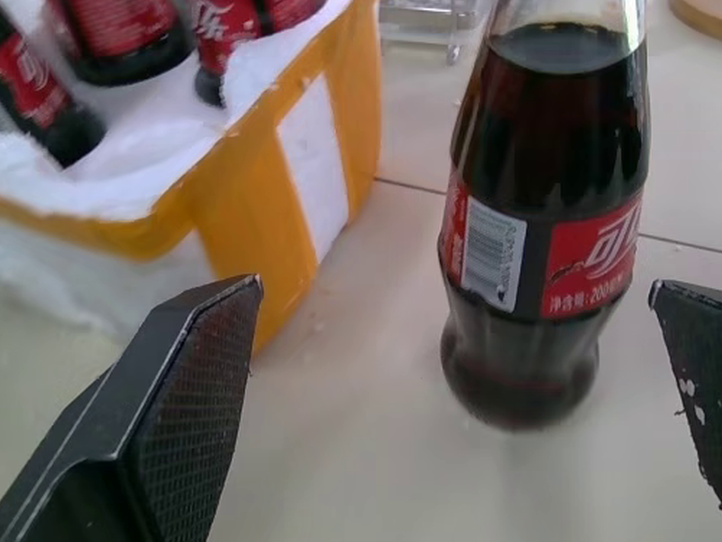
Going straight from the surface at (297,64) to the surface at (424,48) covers 0.213m.
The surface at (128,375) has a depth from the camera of 0.065m.
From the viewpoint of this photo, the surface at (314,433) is 0.223m away.
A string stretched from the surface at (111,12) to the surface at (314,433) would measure 0.201m.
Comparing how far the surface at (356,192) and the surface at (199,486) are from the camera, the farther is the surface at (356,192).
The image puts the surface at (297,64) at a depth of 0.207m.
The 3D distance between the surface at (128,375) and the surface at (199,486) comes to 0.018m.
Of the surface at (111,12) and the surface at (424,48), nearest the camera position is the surface at (111,12).
